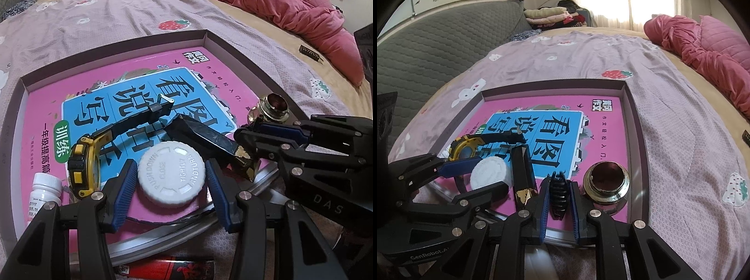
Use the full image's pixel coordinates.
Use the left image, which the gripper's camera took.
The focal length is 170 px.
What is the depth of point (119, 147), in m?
0.143
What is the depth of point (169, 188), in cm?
9.8
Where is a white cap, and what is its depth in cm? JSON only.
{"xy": [171, 174], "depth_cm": 10.3}
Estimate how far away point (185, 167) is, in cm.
10.7
